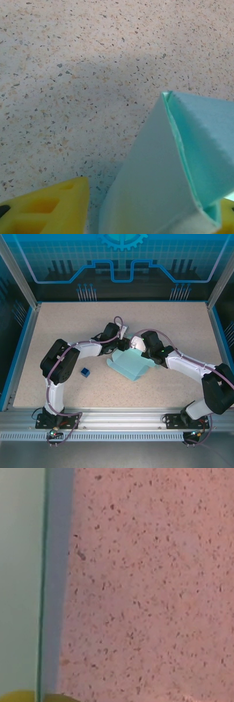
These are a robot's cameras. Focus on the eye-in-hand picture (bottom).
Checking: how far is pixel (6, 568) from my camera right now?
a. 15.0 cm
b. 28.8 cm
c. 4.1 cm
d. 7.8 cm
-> a
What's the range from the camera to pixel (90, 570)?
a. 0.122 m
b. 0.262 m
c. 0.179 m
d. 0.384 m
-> b
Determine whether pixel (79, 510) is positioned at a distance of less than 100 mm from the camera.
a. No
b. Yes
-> a
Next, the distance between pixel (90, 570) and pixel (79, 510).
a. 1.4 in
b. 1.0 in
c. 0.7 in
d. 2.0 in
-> a
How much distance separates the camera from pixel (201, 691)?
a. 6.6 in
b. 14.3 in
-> b
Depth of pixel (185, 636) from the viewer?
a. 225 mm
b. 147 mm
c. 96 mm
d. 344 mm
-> d
